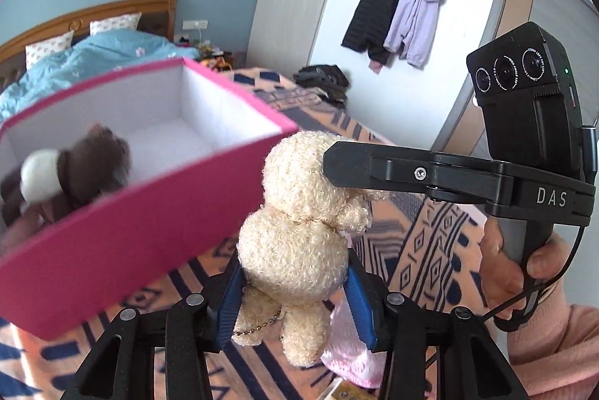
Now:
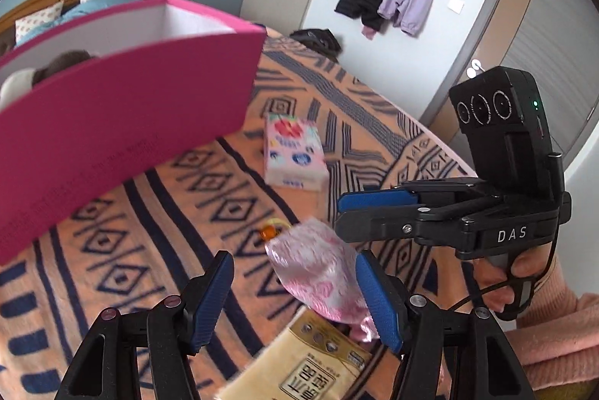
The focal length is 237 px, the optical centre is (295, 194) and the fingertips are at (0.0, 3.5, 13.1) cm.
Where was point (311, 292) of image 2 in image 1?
[348, 370]
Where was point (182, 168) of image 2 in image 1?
[224, 257]
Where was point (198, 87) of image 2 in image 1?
[232, 192]
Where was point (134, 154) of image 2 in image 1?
[174, 249]
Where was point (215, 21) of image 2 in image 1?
[240, 100]
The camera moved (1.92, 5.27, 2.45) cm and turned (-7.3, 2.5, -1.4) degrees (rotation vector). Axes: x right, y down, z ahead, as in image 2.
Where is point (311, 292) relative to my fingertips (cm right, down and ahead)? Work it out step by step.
Match in image 1: (348, 370)
Lens distortion: too large to triangulate
Estimated depth ~ 11.8 cm
Right of the camera ~ 0.9 cm
Down from the camera ~ 5.2 cm
From the fingertips = (right, down, depth) - fingertips = (0.9, 5.2, 11.8) - (0.0, 3.5, 13.1) = (0.9, 1.7, -1.3) cm
If I closed now, would that point be between the fingertips? maybe
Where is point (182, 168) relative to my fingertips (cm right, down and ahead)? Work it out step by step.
Match in image 1: (224, 257)
Lens distortion: too large to triangulate
Estimated depth ~ 18.4 cm
Right of the camera ~ -9.6 cm
Down from the camera ~ -2.2 cm
From the fingertips = (right, down, depth) - fingertips = (-9.6, -2.2, 18.4) - (0.0, 3.5, 13.1) = (-9.6, -5.7, 5.3) cm
If I closed now, would that point be between the fingertips? no
